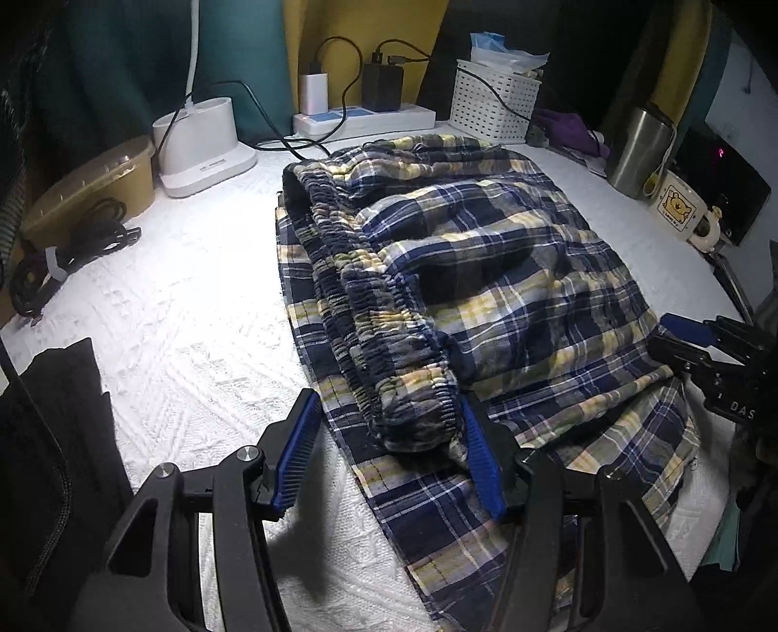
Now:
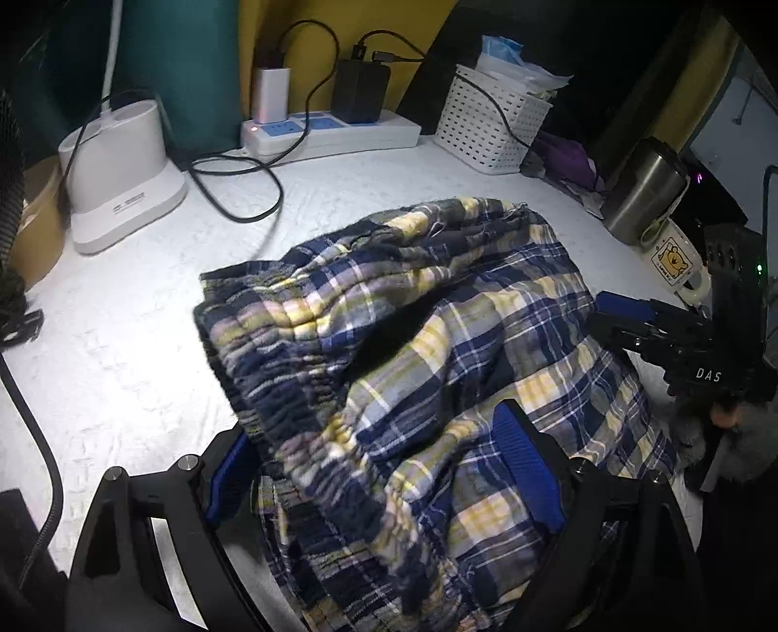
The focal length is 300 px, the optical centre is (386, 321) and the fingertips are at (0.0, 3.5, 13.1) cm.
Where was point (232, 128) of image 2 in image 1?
[286, 119]
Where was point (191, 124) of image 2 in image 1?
[254, 116]
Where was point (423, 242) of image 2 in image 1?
[410, 151]
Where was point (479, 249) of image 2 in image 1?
[458, 163]
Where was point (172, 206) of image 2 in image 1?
[247, 167]
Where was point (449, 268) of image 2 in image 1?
[432, 167]
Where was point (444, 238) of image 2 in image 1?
[427, 152]
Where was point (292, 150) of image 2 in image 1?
[336, 131]
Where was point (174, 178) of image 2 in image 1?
[247, 150]
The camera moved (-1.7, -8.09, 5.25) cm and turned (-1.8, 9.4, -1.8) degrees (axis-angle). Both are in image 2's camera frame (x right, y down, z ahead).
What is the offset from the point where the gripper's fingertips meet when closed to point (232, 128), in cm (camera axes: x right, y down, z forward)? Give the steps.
Match in image 1: (286, 119)
Lens distortion: too large to triangulate
Estimated depth ≈ 20.1 cm
Right of the camera ≈ -13.9 cm
Down from the camera ≈ -17.3 cm
From the fingertips = (right, down, depth) − fingertips = (-13.9, -17.3, 20.1) − (0.0, 3.5, 13.1) = (-13.9, -20.8, 7.0) cm
Would the fingertips close on that exact spot? no
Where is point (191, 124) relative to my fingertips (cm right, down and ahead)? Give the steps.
Match in image 1: (254, 116)
Lens distortion: too large to triangulate
Estimated depth ≈ 16.5 cm
Right of the camera ≈ -15.9 cm
Down from the camera ≈ -16.0 cm
From the fingertips = (right, down, depth) − fingertips = (-15.9, -16.0, 16.5) − (0.0, 3.5, 13.1) = (-15.9, -19.5, 3.4) cm
Would the fingertips close on that exact spot? no
